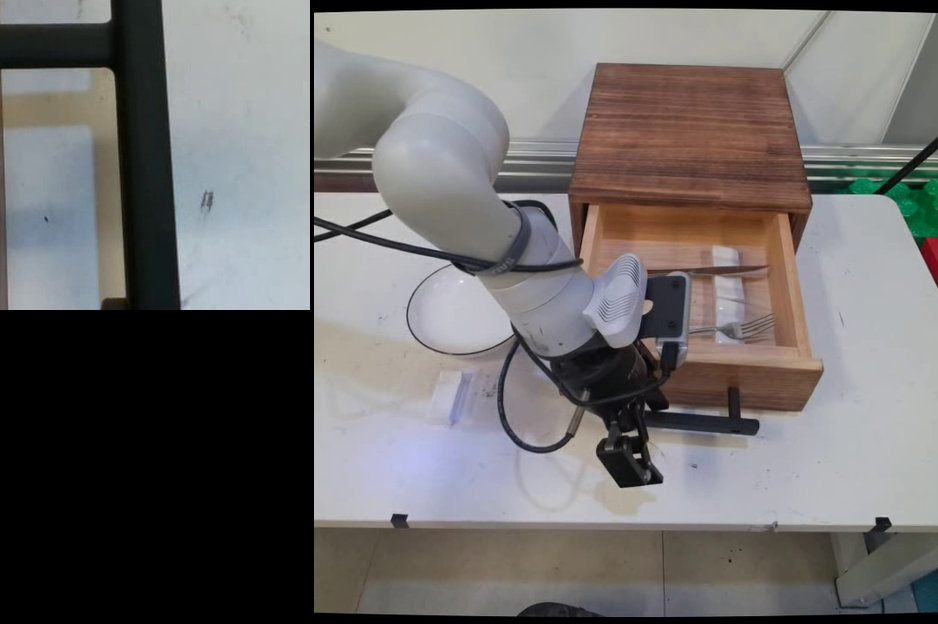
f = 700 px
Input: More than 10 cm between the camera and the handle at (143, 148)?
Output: Yes.
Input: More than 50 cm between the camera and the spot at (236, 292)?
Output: No.
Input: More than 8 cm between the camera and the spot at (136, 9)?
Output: Yes.
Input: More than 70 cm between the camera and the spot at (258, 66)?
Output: No.
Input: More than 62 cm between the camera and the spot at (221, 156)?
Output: No.
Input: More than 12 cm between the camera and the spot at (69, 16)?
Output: Yes.
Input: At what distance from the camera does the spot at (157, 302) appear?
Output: 17.0 cm.
